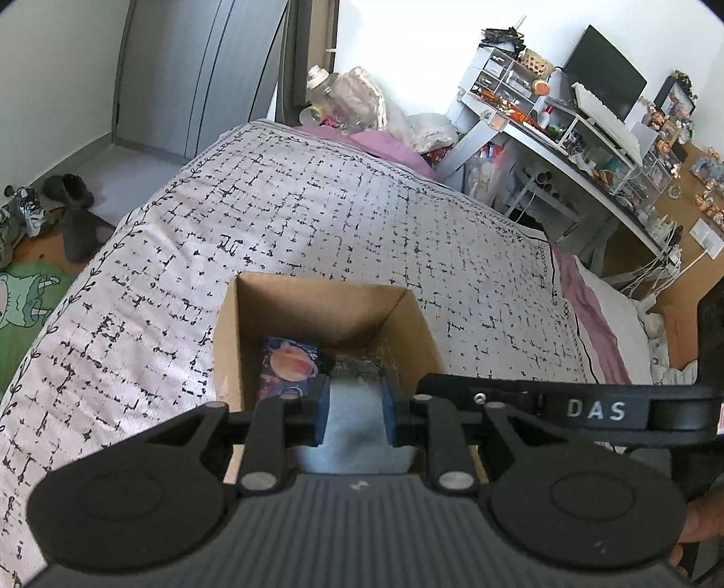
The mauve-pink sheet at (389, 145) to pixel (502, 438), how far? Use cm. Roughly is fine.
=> approx 82 cm
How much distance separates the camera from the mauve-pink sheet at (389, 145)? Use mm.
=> Roughly 779 mm from the viewpoint.
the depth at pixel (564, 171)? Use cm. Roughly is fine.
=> It's 71 cm away.
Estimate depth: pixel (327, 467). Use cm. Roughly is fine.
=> Looks like 18 cm.
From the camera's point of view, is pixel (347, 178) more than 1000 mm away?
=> no
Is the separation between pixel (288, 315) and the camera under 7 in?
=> no
